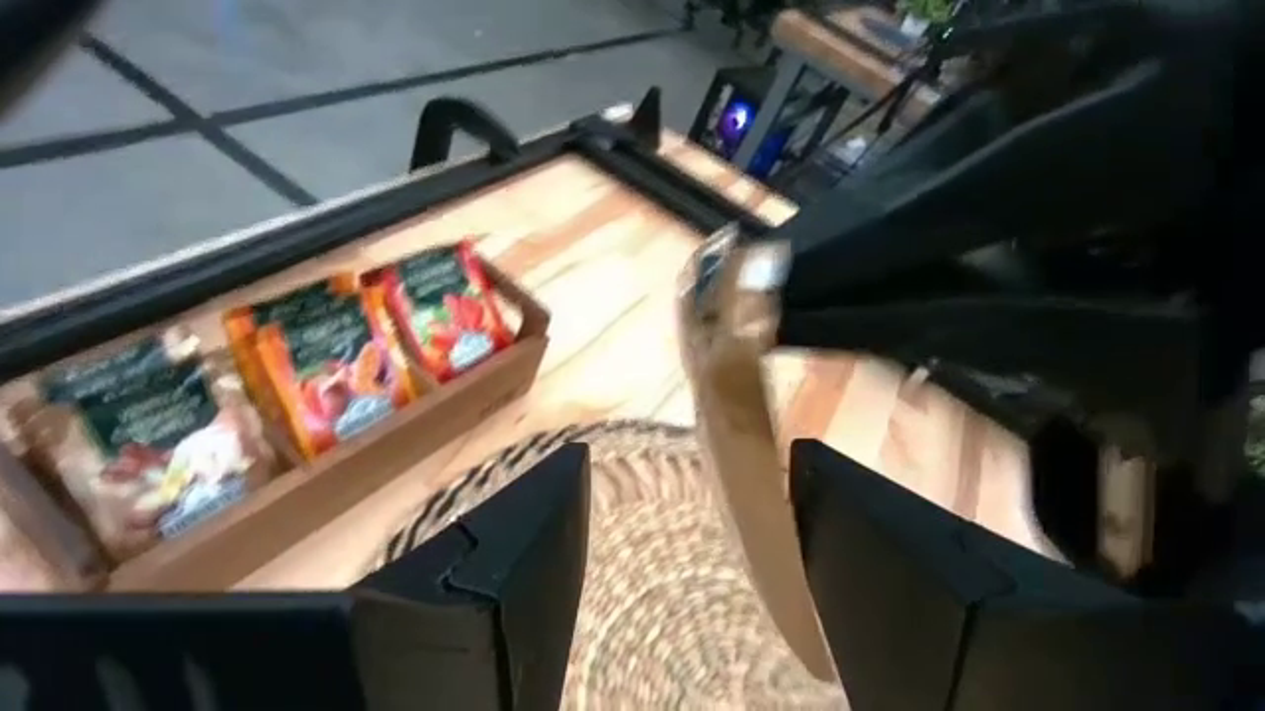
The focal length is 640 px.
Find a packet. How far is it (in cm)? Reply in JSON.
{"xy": [431, 287], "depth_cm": 35.6}
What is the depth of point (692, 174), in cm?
71.8
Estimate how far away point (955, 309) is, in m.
0.110
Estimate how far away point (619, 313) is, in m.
0.521
